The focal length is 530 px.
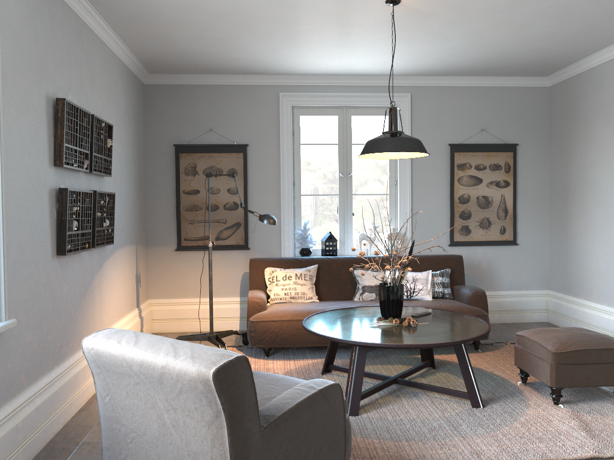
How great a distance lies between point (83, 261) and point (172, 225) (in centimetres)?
200

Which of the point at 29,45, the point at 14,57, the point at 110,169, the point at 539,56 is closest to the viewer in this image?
the point at 14,57

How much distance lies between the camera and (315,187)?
585cm

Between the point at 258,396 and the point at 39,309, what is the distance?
1.43 metres

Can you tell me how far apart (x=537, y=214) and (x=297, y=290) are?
9.79 feet

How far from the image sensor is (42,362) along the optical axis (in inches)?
119

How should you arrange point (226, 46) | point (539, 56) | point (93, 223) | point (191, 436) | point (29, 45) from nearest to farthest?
point (191, 436)
point (29, 45)
point (93, 223)
point (226, 46)
point (539, 56)

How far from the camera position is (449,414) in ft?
10.8

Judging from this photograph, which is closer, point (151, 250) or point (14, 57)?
point (14, 57)

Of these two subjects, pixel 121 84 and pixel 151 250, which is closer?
pixel 121 84

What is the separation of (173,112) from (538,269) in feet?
14.4

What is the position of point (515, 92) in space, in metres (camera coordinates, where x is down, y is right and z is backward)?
(-1.50, 2.33, -5.95)

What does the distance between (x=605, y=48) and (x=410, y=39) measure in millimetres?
1861

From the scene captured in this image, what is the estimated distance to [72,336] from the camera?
3.50 meters

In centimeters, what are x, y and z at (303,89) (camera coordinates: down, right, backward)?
(-149, -4, -577)

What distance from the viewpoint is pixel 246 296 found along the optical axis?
5784mm

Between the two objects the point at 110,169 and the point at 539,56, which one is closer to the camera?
the point at 110,169

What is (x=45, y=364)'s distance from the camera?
3.07m

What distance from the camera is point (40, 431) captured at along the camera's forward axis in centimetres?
289

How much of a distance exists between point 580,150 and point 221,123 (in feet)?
12.2

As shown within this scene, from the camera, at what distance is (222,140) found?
5718mm

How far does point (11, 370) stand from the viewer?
2.66m

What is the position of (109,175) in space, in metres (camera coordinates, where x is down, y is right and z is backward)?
(-0.40, -1.55, -4.16)
